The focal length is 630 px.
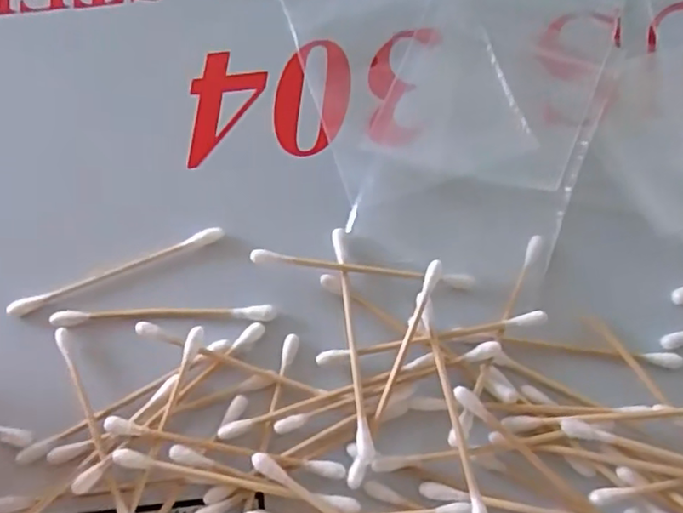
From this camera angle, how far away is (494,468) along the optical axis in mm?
186

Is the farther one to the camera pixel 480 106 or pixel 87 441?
pixel 480 106

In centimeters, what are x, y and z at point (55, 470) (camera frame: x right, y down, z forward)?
(-8.7, 6.5, 19.2)

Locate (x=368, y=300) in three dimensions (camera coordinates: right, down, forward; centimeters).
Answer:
(0.9, 1.4, 20.0)

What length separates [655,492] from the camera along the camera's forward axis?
0.17 m

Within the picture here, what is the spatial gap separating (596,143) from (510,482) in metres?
0.12

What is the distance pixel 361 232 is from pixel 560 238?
6.5 cm

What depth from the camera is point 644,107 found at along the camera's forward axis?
216 mm

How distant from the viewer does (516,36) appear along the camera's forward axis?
0.23 metres

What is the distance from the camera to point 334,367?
19.6cm

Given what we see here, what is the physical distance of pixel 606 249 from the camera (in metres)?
0.20

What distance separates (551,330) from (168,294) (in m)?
0.12

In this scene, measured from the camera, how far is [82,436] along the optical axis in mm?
193

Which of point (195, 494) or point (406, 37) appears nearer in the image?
point (195, 494)

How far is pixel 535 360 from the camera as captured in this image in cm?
19.6

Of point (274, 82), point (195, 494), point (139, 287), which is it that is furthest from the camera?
point (274, 82)

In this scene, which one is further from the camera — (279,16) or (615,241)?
(279,16)

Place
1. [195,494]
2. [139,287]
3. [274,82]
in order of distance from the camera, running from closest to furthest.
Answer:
[195,494] < [139,287] < [274,82]

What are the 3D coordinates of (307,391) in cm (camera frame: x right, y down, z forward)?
(-1.0, 4.2, 19.2)

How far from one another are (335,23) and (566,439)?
16.3 centimetres

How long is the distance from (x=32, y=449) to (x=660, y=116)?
23.2cm

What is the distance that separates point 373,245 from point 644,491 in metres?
0.11

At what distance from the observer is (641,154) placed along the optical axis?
211 millimetres
